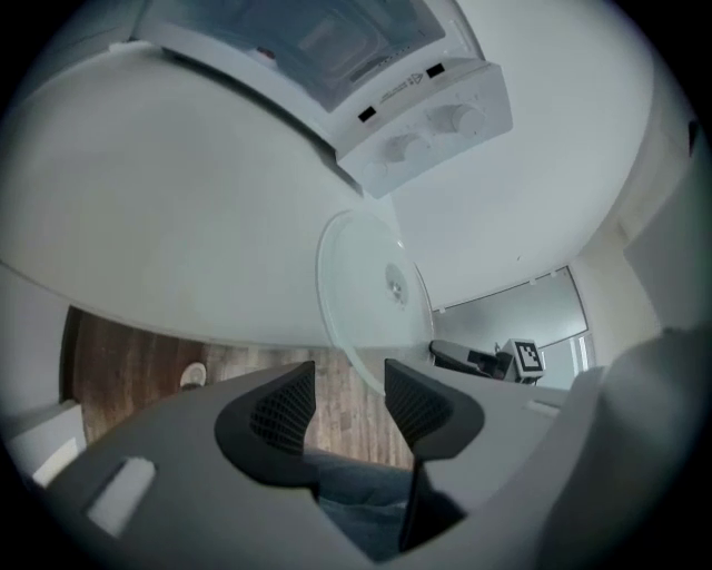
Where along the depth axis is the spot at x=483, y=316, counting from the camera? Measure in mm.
2349mm

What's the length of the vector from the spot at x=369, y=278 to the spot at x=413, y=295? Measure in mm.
120mm

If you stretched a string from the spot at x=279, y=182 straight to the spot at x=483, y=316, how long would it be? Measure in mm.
3177mm

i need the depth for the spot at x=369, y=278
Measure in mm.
205mm

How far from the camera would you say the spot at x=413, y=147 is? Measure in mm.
164mm

